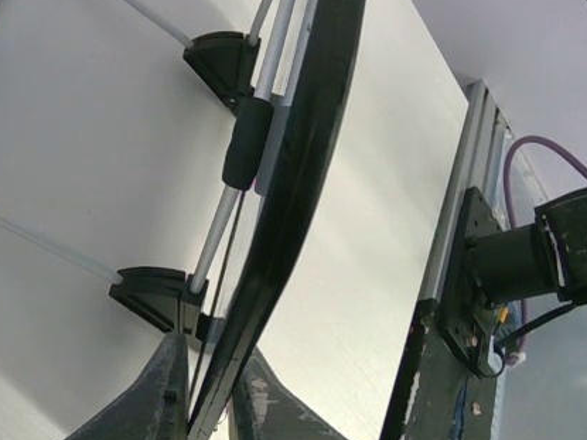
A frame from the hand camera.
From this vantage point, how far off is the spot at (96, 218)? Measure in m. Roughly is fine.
roughly 0.27 m

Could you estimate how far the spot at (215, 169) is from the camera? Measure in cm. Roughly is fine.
roughly 35 cm

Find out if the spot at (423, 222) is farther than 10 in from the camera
yes

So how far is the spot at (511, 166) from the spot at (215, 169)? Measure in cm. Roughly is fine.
roughly 53 cm

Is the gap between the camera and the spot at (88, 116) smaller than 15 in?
yes

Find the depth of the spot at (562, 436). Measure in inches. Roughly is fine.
roughly 26 in

